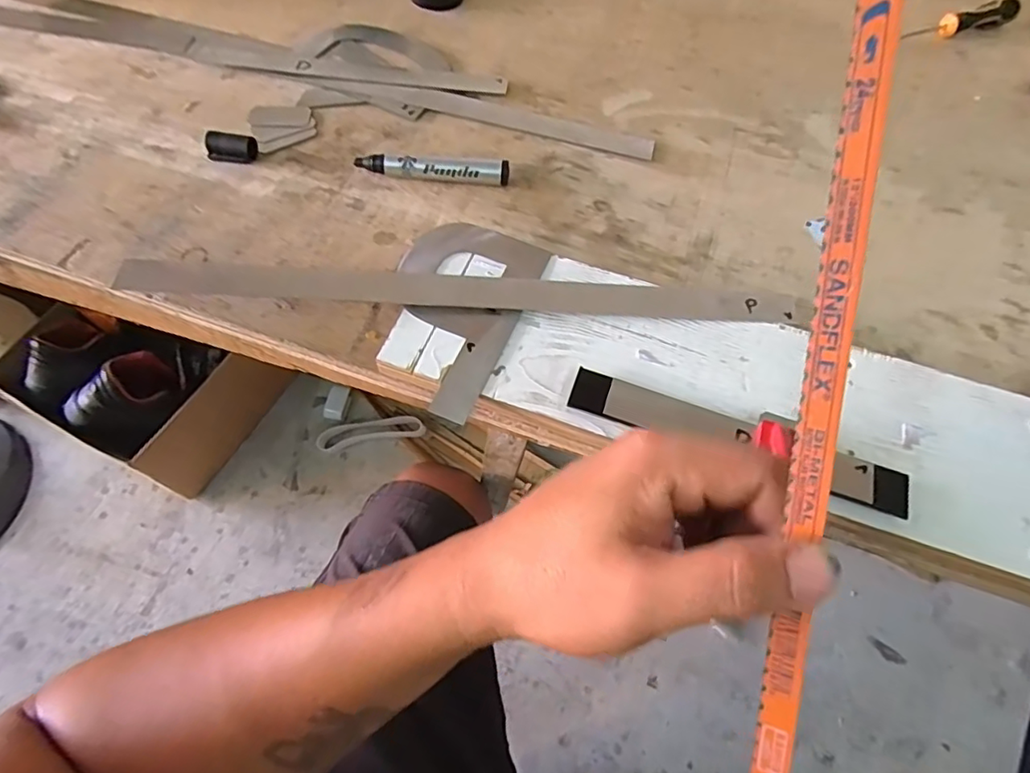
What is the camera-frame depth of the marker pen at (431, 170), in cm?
43.7
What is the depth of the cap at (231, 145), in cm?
44.0
